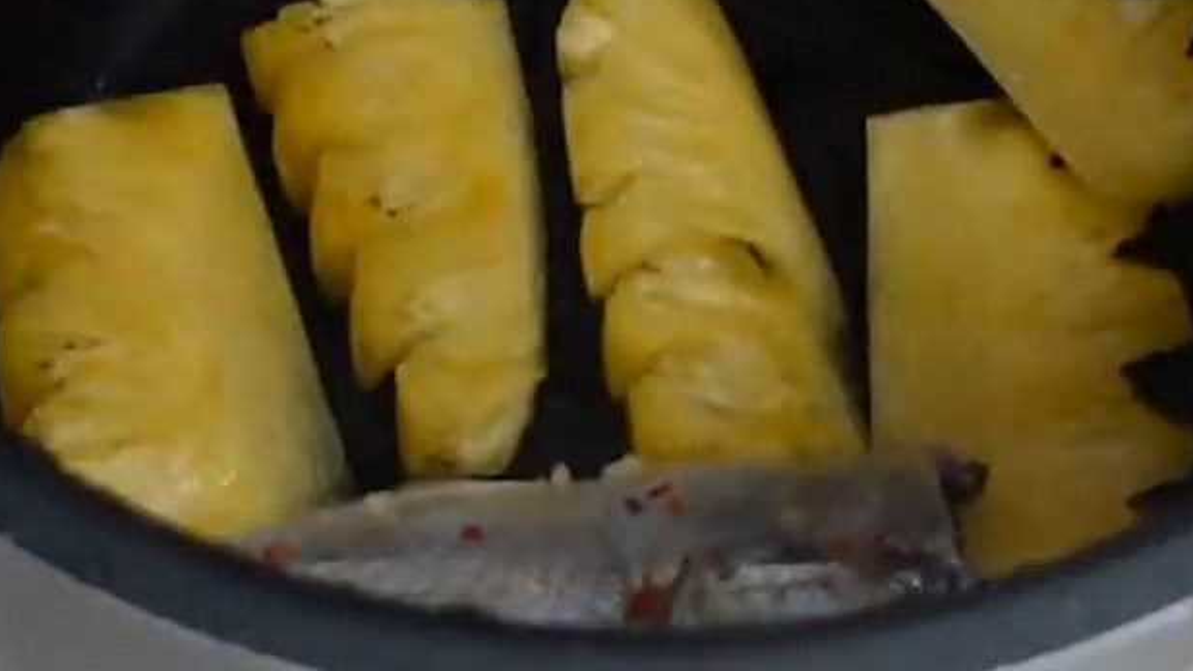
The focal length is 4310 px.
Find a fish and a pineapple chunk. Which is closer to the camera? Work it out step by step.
Fish: pixel (648, 542), depth ≈ 53.8 cm
Pineapple chunk: pixel (693, 221), depth ≈ 59.6 cm
Depths: 53.8 < 59.6
Closer: fish
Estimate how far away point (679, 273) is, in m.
0.590
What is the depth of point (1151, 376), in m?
0.599
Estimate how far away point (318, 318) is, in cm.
61.1
